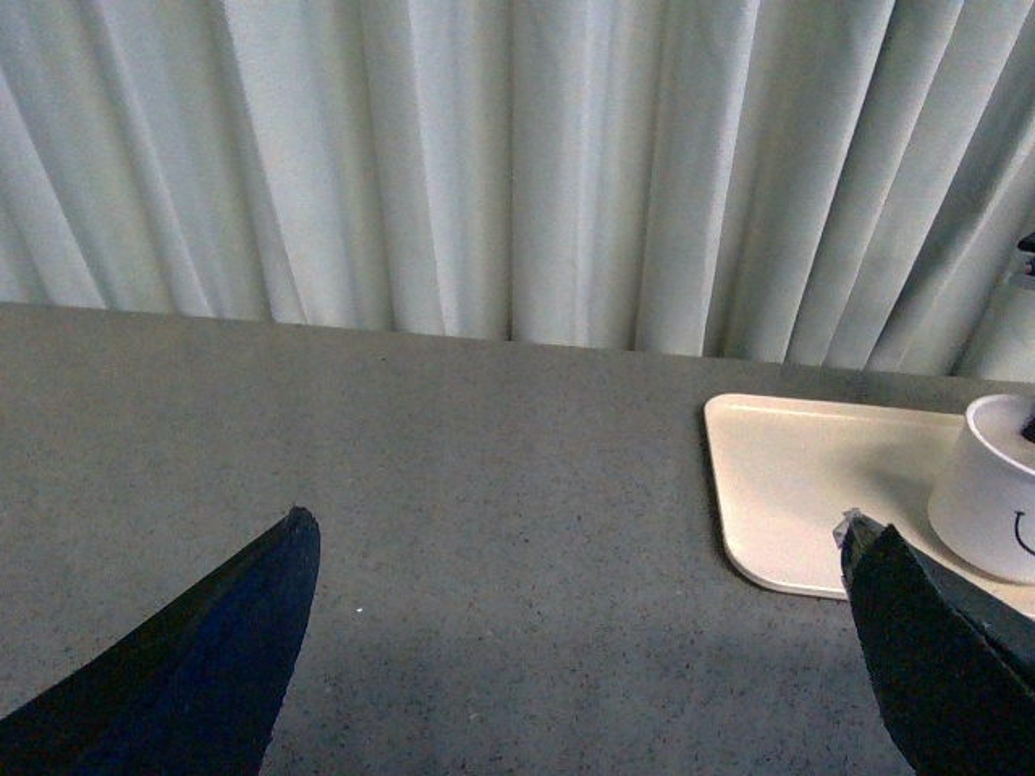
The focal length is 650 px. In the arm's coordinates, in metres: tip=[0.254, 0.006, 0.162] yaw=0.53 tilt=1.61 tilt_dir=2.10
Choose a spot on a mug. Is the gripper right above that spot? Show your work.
Mug: at (988, 510)
Where the gripper would land: below the image
Offset right in the image: about 0.277 m
Offset up in the image: about 0.223 m
Image right, in the arm's axes = (cos(yaw), sin(yaw)) = (cos(0.53), sin(0.53)) = (0.863, 0.506)
Image up, in the arm's axes = (-sin(yaw), cos(yaw)) = (-0.506, 0.863)
Move = offset right * image right + offset up * image up = 0.277 * (0.863, 0.506) + 0.223 * (-0.506, 0.863) = (0.126, 0.333) m
Target = tip + move = (0.254, 0.006) + (0.126, 0.333) = (0.380, 0.339) m
Distance to move = sqrt(0.126^2 + 0.333^2) = 0.356 m
Lined up (within 0.02 m)? 0.356 >= 0.02, so no
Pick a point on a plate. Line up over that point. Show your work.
Plate: at (791, 485)
Where the gripper would land: below the image
Offset right in the image: about 0.210 m
Offset up in the image: about 0.323 m
Image right, in the arm's axes = (cos(yaw), sin(yaw)) = (cos(0.53), sin(0.53)) = (0.863, 0.506)
Image up, in the arm's axes = (-sin(yaw), cos(yaw)) = (-0.506, 0.863)
Move = offset right * image right + offset up * image up = 0.210 * (0.863, 0.506) + 0.323 * (-0.506, 0.863) = (0.018, 0.385) m
Target = tip + move = (0.254, 0.006) + (0.018, 0.385) = (0.272, 0.391) m
Distance to move = sqrt(0.018^2 + 0.385^2) = 0.385 m
Lined up before the move (within 0.02 m)? 0.385 >= 0.02, so no
